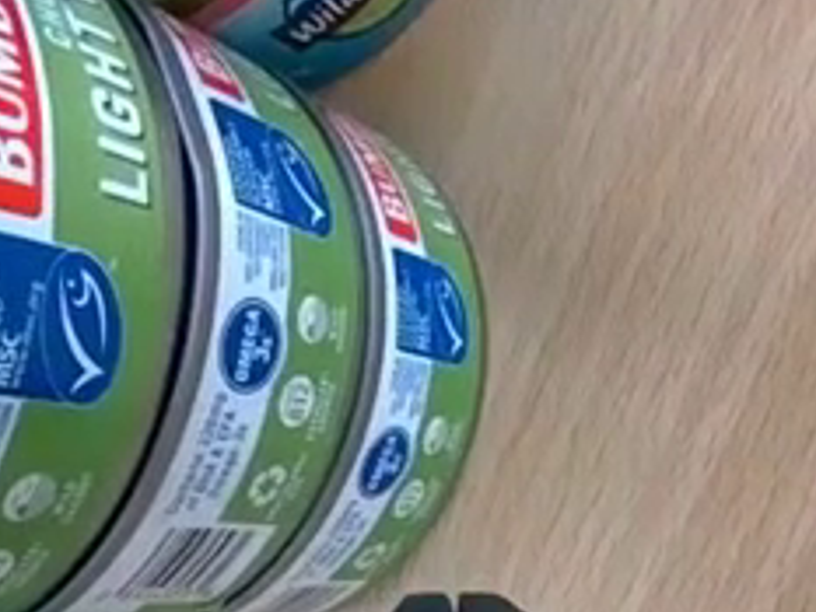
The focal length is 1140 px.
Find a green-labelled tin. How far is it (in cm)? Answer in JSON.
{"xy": [379, 512], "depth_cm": 15.8}
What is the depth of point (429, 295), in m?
0.160
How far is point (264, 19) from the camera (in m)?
0.169
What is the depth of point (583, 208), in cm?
16.2
